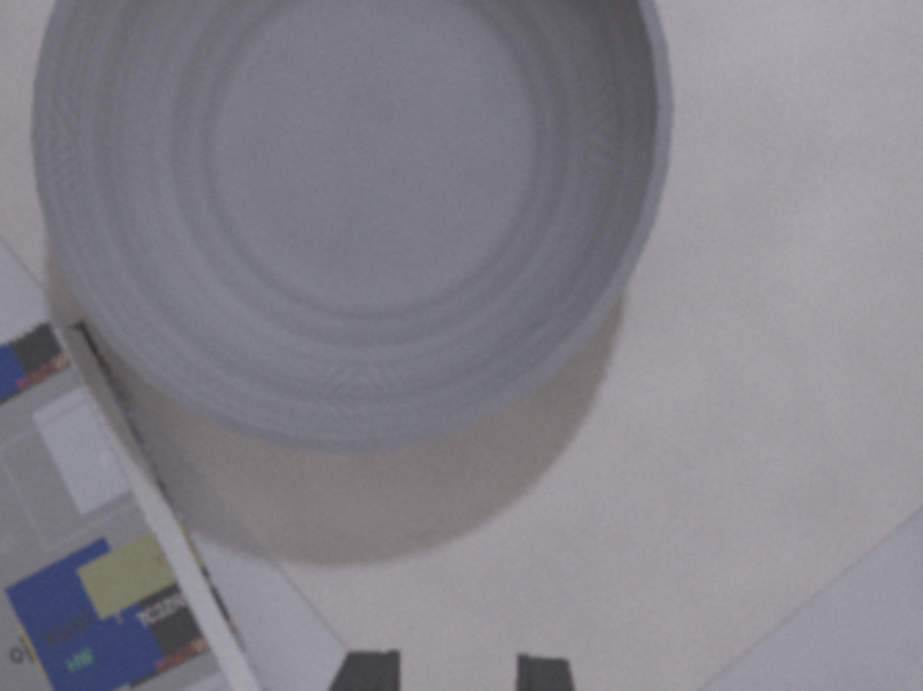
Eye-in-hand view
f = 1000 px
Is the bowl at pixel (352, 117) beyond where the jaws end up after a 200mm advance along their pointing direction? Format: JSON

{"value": false}

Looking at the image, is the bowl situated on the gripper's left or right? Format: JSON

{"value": "left"}

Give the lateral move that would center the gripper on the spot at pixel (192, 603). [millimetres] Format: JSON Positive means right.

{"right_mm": -69}

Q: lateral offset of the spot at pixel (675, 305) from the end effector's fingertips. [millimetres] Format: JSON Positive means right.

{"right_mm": 43}

